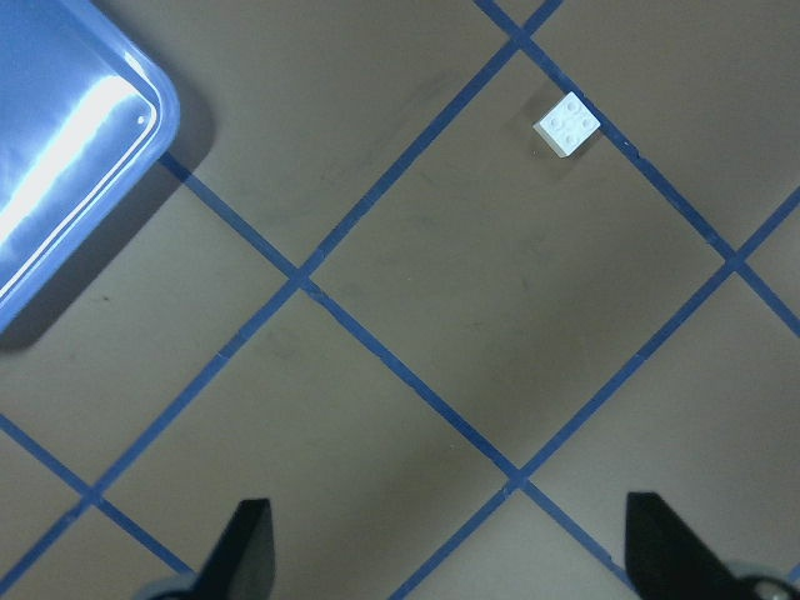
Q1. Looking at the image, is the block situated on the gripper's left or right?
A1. right

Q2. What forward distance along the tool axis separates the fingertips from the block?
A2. about 26.9 cm

